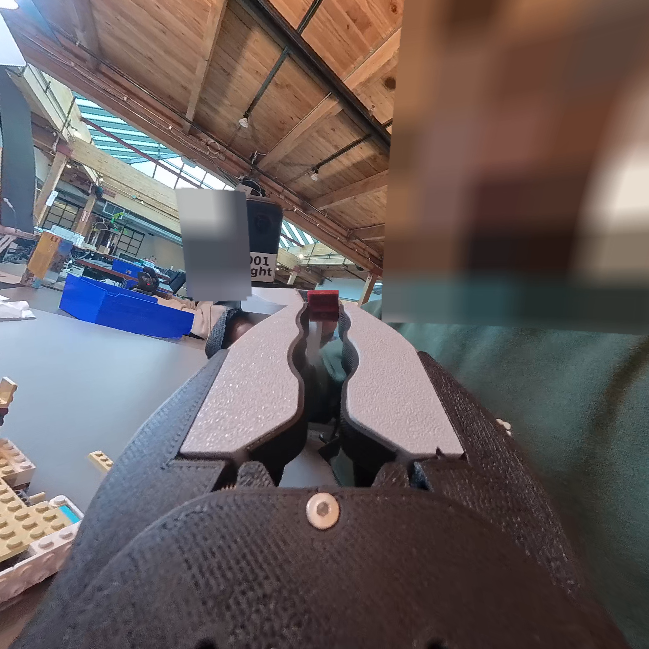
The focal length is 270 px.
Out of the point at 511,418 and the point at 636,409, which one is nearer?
the point at 636,409

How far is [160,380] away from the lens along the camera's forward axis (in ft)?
1.430

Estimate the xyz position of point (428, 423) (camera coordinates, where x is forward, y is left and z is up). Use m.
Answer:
(0.070, -0.027, -0.025)

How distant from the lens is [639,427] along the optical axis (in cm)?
17.7

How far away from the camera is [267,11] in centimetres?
204.8

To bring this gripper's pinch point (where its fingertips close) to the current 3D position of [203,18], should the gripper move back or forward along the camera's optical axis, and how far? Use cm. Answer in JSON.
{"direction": "forward", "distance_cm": 258.3}

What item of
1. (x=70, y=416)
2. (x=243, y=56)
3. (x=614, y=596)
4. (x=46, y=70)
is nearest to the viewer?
(x=614, y=596)

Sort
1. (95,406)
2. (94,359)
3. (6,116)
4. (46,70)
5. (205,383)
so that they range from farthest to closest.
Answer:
1. (46,70)
2. (6,116)
3. (94,359)
4. (95,406)
5. (205,383)

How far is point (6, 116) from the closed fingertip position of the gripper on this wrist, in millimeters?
1253

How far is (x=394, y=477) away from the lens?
58 mm

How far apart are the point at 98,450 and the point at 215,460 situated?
25.6 cm

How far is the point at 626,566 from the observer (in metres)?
0.157

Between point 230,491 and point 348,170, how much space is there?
16.086 ft

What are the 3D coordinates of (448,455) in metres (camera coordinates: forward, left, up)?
(0.063, -0.029, -0.030)

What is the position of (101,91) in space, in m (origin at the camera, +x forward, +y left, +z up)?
(3.878, 3.175, 3.325)

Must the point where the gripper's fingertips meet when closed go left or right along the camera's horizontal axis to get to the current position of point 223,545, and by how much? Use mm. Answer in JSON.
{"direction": "left", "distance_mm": 16}

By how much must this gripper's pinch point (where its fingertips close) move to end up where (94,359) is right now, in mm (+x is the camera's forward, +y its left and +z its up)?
(280, 359, -63)

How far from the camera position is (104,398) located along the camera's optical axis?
320 millimetres

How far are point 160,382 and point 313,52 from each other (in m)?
2.991

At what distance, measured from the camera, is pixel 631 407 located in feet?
0.602

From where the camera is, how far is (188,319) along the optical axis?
2.871ft

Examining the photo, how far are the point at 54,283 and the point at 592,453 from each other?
1572 mm

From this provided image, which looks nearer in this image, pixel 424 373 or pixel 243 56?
pixel 424 373

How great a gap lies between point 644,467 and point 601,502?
0.033 meters

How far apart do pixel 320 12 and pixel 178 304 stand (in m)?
2.862

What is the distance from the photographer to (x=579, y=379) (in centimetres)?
20.8
